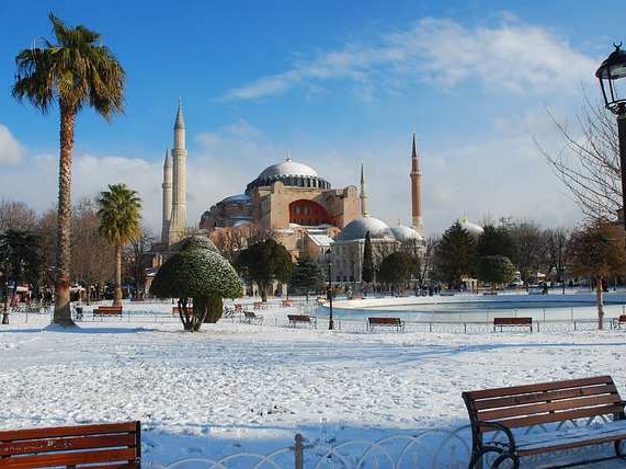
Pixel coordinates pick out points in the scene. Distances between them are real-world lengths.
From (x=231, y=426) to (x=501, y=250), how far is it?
151 ft

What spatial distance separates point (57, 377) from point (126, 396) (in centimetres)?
177

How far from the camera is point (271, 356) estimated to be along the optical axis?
31.3 feet

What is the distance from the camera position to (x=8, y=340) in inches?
461

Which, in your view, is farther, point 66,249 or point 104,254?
point 104,254

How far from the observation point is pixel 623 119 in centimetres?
497

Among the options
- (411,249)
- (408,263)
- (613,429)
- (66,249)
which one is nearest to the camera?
(613,429)

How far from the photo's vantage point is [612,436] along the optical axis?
377 centimetres

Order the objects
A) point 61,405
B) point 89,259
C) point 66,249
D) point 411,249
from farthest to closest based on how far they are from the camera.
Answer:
point 411,249, point 89,259, point 66,249, point 61,405

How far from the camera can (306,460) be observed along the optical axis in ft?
13.8

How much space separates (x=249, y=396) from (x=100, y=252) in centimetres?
2995

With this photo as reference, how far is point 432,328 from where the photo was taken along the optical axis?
17.0 m

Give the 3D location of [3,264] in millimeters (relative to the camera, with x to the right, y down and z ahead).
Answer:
(-16924, 1654, 29555)

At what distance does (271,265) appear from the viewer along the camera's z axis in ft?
121

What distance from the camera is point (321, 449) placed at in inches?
177

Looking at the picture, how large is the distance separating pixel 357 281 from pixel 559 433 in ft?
190

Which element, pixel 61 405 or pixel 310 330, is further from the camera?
pixel 310 330

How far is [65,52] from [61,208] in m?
4.22

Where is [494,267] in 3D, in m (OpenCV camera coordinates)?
(13.96, 2.57, 41.60)

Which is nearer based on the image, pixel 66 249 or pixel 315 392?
pixel 315 392

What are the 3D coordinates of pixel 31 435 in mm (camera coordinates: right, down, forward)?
(-1567, 1119, 3004)

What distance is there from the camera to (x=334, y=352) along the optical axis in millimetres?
10111

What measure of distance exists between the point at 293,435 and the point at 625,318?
13.8 meters
